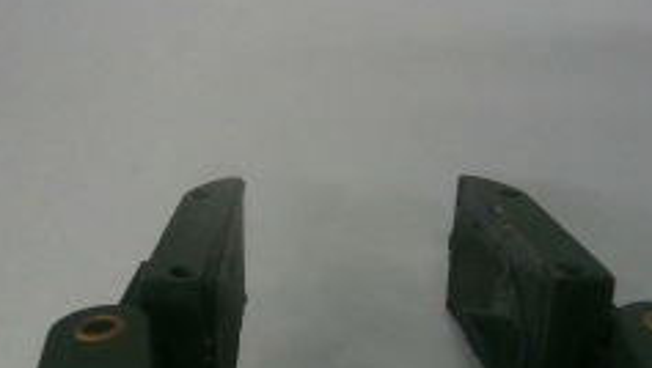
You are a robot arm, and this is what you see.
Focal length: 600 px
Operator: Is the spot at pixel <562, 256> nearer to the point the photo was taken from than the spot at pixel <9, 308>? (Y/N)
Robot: Y
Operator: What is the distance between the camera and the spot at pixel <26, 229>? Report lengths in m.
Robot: 0.162
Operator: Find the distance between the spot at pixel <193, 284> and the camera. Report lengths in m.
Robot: 0.072
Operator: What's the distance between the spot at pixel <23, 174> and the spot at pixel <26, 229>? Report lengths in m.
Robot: 0.021
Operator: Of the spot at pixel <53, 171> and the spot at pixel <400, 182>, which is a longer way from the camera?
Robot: spot at pixel <53, 171>
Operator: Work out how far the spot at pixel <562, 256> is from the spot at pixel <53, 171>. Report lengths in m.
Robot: 0.146
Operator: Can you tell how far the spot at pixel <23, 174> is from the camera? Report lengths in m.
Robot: 0.175
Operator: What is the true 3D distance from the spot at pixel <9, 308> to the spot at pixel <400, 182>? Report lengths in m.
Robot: 0.105
